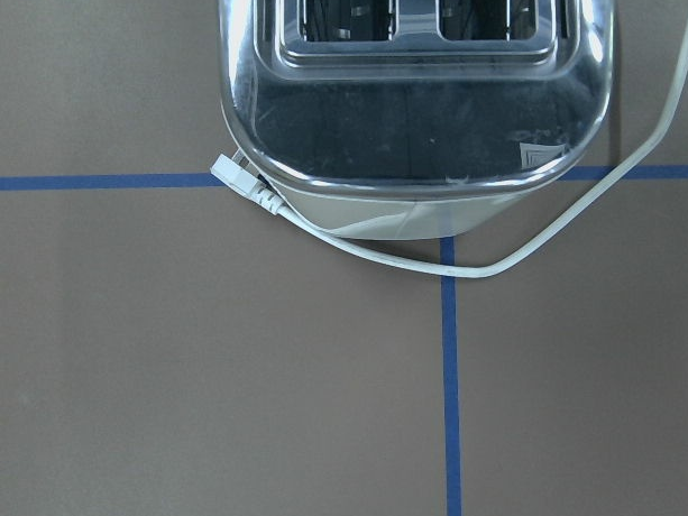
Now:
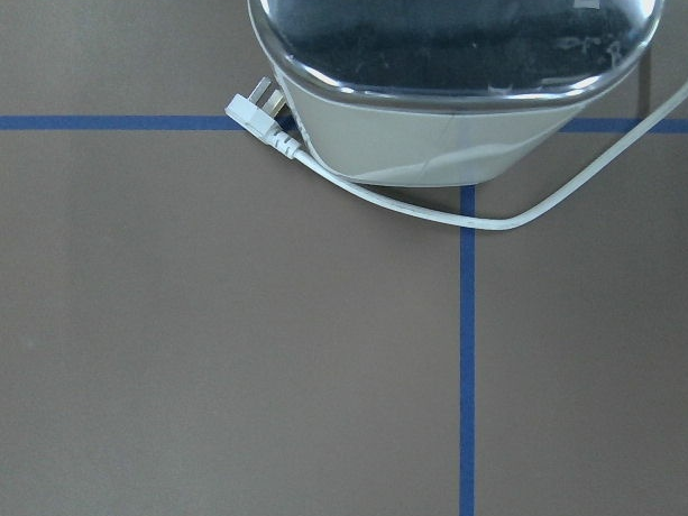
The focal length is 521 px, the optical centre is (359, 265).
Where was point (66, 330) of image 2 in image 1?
[60, 385]
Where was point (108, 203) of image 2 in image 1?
[99, 260]
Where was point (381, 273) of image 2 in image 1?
[365, 321]
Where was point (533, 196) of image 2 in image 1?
[511, 244]
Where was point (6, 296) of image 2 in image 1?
[1, 353]
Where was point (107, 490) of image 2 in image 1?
out of view
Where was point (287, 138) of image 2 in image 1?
[271, 195]
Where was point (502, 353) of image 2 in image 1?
[485, 398]
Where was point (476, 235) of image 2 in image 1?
[456, 282]
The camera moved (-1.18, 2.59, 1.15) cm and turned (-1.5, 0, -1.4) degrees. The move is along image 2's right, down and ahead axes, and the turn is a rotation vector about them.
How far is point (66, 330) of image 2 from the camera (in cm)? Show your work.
Same point in image 1: (60, 385)
Lens distortion: small
With the camera's turn undone = (60, 385) rotated by (1.5, 0, 1.4) degrees = (59, 363)
Parallax in y = 363 − 330 = 33 px
Pixels from centre = 363 − 265 = 98 px
Depth = (focal length × move down − pixels from centre × move ahead) ÷ parallax = (521 × 2.59 − 98 × 1.15) ÷ 33 = (1349.39 − 112.7) ÷ 33 = 1236.69 ÷ 33 = 37.5 cm
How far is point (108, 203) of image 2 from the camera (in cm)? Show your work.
Same point in image 1: (99, 260)
Lens distortion: small
With the camera's turn undone = (99, 260) rotated by (1.5, 0, 1.4) degrees = (99, 240)
Parallax in y = 240 − 203 = 37 px
Pixels from centre = 240 − 265 = -25 px
Depth = (focal length × move down − pixels from centre × move ahead) ÷ parallax = (521 × 2.59 − (-25) × 1.15) ÷ 37 = (1349.39 − (-28.75)) ÷ 37 = 1378.14 ÷ 37 = 37.2 cm
